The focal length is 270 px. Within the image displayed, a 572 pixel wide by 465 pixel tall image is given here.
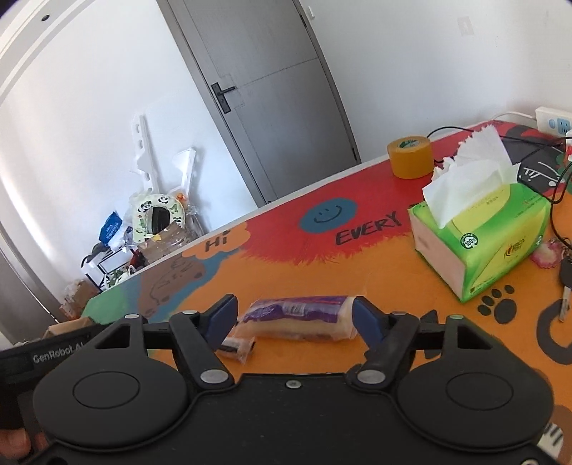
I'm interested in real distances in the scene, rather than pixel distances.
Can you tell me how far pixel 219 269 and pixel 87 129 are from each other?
1.96 metres

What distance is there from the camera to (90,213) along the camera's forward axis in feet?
5.79

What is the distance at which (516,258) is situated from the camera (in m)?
0.19

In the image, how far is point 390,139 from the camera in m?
1.31

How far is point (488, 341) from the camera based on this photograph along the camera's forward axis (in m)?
0.06

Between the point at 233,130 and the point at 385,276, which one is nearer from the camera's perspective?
the point at 385,276

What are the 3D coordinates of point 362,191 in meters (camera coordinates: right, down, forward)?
(0.118, -0.077, 0.442)

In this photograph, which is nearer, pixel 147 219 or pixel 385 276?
pixel 385 276

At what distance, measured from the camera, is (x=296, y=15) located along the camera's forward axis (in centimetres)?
136.7

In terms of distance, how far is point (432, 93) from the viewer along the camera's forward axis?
761 millimetres

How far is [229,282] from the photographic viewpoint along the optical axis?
382 millimetres

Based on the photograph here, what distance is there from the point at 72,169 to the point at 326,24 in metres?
2.12

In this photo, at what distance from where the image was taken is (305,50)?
1.52 m

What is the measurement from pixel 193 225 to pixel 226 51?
123.6cm

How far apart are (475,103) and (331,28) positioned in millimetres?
1054

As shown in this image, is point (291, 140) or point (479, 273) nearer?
point (479, 273)

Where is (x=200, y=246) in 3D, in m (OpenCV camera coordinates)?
(-0.185, 0.019, 0.517)

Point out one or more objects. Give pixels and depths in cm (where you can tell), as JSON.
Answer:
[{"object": "green tissue box", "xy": [486, 240], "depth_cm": 17.6}, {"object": "keys", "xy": [567, 285]}, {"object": "purple-wrapped cake roll", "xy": [299, 317], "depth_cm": 23.6}, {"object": "orange tabletop", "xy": [358, 272], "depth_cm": 29.9}]
